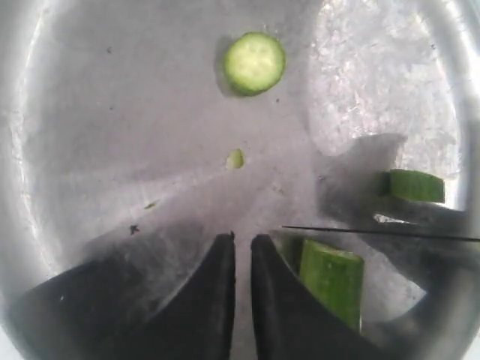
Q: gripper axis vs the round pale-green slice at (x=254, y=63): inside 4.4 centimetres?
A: No.
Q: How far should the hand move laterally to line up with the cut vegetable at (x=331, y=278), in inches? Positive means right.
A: +1.3
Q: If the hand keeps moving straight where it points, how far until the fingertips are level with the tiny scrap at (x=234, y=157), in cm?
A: 3.9
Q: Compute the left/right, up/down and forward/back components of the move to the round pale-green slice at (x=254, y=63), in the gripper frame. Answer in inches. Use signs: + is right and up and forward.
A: +0.2, +2.3, +1.6
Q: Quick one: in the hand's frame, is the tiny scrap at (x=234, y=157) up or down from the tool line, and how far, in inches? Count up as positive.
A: +0.8
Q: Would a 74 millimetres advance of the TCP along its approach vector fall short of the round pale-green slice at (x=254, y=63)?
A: No.
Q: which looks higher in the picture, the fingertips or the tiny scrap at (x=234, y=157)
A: The tiny scrap at (x=234, y=157).
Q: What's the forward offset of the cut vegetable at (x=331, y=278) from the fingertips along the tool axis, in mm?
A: 11
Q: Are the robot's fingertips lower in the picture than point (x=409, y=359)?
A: No.
